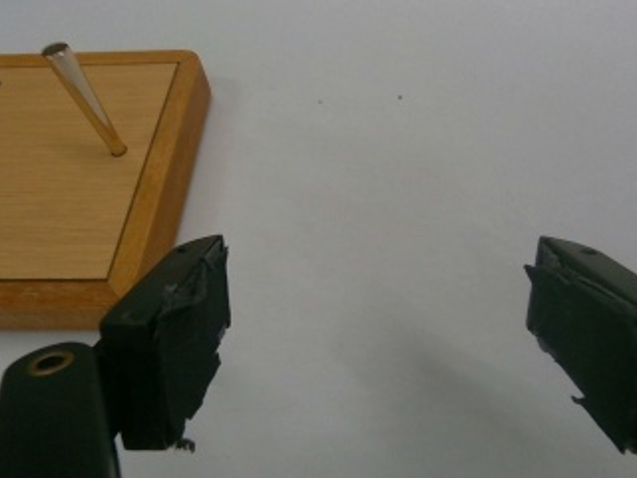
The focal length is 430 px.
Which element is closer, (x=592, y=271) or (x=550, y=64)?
(x=592, y=271)

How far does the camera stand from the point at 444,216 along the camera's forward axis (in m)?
0.16

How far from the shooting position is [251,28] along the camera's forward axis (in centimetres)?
23.2

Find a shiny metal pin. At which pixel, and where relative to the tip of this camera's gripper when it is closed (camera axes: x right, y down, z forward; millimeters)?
[82,96], offset (-90, -52, 30)

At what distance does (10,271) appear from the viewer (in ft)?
0.46

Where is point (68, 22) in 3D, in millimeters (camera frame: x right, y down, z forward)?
(-141, -123, 252)

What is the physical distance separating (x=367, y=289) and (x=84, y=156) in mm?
114

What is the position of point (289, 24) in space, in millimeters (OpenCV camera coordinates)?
(-15, -115, 232)

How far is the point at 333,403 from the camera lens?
0.429 ft

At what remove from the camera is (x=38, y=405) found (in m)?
0.06

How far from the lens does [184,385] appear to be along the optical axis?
0.07 meters

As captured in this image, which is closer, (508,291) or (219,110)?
(508,291)

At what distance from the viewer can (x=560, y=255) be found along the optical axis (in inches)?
3.28

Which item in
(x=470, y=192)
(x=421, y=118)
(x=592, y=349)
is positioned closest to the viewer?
(x=592, y=349)

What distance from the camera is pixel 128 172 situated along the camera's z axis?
15.7cm

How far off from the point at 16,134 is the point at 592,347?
0.657 ft

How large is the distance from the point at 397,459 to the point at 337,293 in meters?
0.05

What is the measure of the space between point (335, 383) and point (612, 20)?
230 mm
